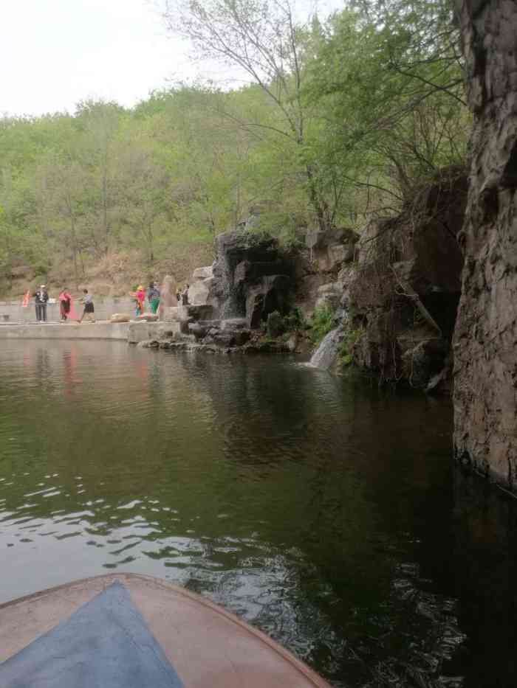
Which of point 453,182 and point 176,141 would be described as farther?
point 176,141

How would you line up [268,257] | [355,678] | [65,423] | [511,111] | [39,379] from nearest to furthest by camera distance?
[355,678], [511,111], [65,423], [39,379], [268,257]

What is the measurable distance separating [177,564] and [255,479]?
1889 mm

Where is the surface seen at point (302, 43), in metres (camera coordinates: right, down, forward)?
(1.65, -11.30, 21.66)

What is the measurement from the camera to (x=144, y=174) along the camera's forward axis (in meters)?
46.2

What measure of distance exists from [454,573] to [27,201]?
176ft

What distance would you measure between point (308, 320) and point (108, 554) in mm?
15436

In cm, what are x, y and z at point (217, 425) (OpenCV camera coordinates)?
(-59, 116, 823)

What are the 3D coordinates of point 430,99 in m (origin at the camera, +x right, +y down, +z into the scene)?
(3.18, -4.54, 10.67)

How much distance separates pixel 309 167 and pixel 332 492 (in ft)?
49.4

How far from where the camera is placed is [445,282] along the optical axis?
10.0 m

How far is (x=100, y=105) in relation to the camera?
167 feet

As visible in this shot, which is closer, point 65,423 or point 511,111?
point 511,111

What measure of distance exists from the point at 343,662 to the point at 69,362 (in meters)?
15.3

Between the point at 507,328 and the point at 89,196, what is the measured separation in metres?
47.6

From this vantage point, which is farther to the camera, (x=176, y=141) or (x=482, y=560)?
(x=176, y=141)

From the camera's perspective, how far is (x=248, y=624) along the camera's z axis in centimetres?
203

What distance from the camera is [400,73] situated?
901 cm

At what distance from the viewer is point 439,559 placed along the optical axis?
163 inches

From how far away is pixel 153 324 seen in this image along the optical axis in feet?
80.8

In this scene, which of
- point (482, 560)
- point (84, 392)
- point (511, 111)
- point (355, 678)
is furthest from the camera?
point (84, 392)

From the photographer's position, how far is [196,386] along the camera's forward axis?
39.0 feet

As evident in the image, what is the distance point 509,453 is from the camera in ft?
17.3
